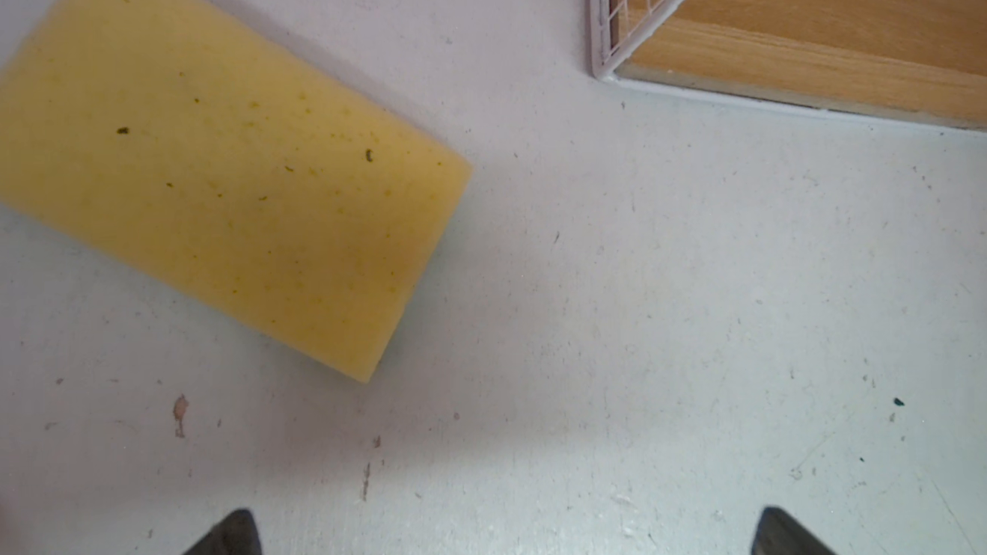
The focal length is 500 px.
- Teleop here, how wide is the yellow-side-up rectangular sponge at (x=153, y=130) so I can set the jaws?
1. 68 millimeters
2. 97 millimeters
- 1.
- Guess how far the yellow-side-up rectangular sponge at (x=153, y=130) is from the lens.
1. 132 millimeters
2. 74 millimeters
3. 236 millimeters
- 1.
